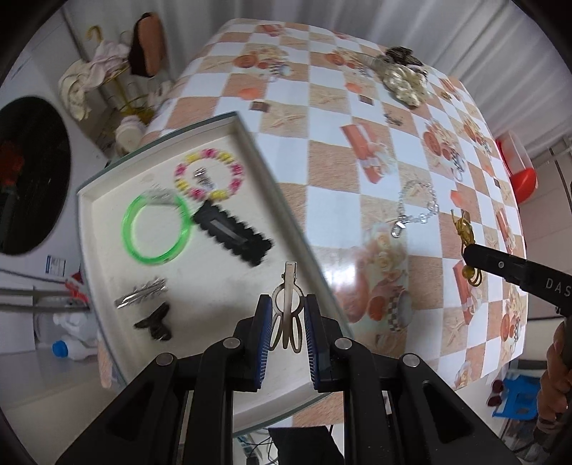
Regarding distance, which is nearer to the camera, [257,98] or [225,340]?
[225,340]

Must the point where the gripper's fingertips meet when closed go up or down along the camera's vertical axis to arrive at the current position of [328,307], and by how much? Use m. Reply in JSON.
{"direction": "down", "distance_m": 0.020}

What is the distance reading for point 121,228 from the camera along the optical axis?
187 mm

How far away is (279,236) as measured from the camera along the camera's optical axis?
211mm

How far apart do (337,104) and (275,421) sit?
0.388m

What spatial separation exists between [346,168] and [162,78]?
3.042 feet

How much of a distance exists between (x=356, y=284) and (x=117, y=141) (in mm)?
901

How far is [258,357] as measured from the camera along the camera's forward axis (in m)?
0.074

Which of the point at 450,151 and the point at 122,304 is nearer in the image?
the point at 122,304

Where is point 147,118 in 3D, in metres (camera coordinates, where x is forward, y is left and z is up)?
(0.698, 0.615, 0.550)

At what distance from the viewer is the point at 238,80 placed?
259mm

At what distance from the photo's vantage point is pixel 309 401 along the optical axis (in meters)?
0.156

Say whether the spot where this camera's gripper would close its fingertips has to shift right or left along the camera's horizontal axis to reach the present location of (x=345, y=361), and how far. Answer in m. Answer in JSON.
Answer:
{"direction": "right", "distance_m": 0.021}

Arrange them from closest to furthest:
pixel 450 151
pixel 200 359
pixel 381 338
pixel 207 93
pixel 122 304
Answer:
pixel 200 359
pixel 122 304
pixel 381 338
pixel 207 93
pixel 450 151

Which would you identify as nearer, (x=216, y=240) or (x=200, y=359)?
(x=200, y=359)

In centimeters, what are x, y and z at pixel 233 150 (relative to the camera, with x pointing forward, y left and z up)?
(22.4, 6.1, 10.4)

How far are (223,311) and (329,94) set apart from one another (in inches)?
12.87

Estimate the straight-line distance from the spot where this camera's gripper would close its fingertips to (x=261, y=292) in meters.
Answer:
0.071

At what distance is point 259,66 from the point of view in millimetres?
274

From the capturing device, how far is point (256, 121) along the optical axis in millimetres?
244

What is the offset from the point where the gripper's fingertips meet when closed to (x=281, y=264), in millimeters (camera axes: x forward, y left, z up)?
(75, 6, 16)

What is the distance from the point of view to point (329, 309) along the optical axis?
18.5 cm

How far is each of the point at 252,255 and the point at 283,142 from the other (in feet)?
0.465

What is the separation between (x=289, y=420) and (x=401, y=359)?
7.08 inches

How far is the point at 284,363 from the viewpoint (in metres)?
0.186

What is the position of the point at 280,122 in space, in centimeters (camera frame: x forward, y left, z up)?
(24.9, 1.0, 15.4)

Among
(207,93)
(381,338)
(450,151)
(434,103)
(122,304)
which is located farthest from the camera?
(434,103)
